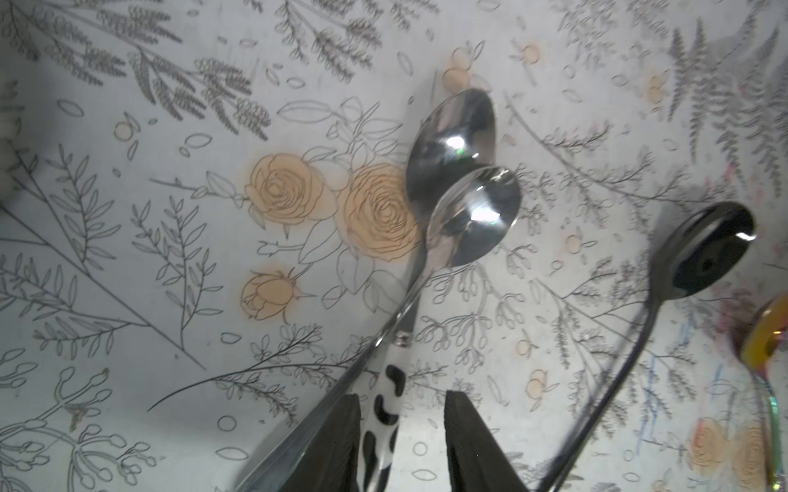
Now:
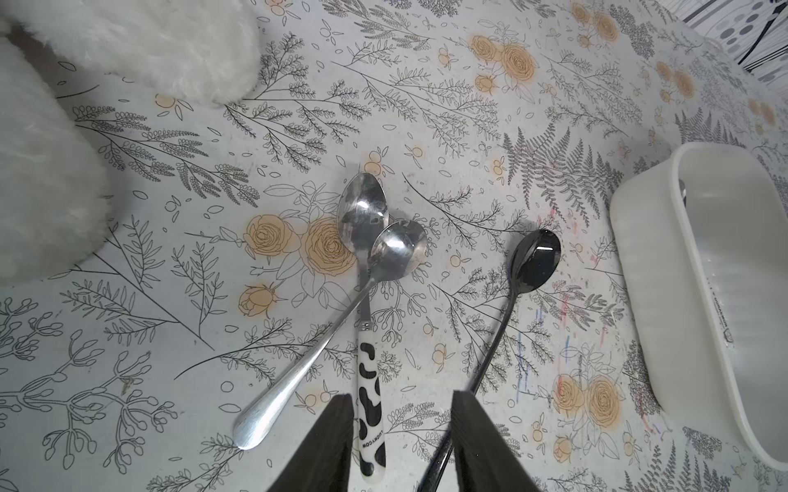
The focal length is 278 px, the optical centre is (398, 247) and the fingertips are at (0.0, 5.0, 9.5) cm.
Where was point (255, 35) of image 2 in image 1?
out of view
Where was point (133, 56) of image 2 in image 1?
out of view
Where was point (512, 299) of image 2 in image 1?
[654, 307]
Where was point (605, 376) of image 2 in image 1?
[761, 422]
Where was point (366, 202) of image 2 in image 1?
[460, 140]
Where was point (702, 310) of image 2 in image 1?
out of view
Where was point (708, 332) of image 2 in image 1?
out of view
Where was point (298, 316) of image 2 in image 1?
[332, 323]
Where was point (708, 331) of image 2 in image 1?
out of view
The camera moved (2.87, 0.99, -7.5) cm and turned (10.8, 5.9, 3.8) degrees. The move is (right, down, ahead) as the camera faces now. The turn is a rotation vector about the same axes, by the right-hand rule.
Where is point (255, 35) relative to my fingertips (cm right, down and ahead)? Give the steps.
Same point in image 1: out of view, so can't triangulate
Estimated depth ~ 16.9 cm
Right of the camera ~ -8.8 cm
Down from the camera ~ -12.1 cm
From the fingertips = (right, down, depth) - fingertips = (-8.8, -12.1, 16.9) - (0.0, 5.0, 9.5) = (-8.8, -17.1, 7.4) cm
Is that point where the fingertips would close? no
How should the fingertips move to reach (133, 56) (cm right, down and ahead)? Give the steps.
Same point in image 1: out of view, so can't triangulate
Estimated depth ~ 14.2 cm
Right of the camera ~ -13.6 cm
Down from the camera ~ -9.2 cm
From the fingertips = (right, down, depth) - fingertips = (-13.6, -9.2, 14.2) - (0.0, 5.0, 9.5) = (-13.6, -14.2, 4.7) cm
Is that point where the fingertips would close? no
